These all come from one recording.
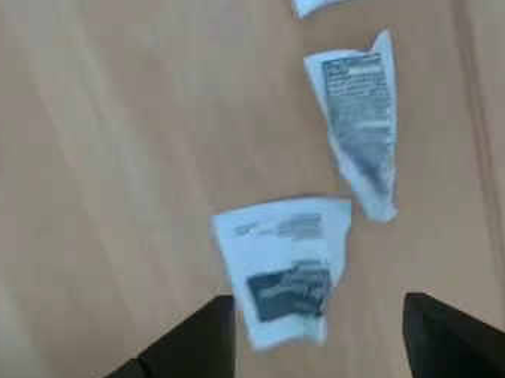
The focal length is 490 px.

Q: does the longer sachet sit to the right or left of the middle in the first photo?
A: right
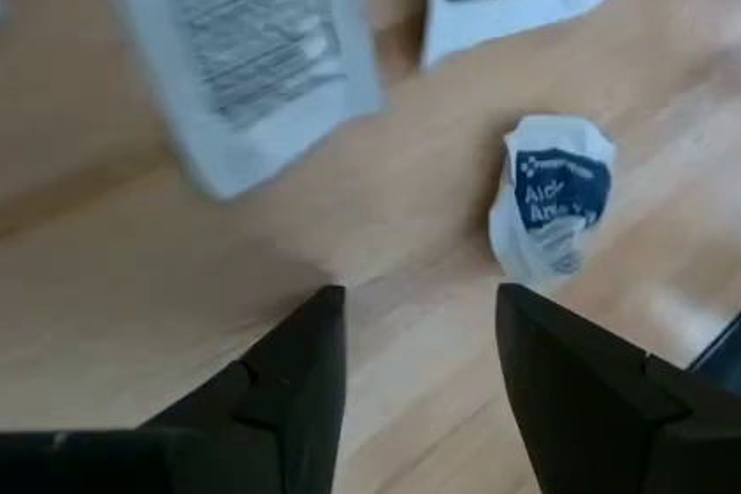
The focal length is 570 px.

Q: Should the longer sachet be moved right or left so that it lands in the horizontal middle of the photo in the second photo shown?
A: right
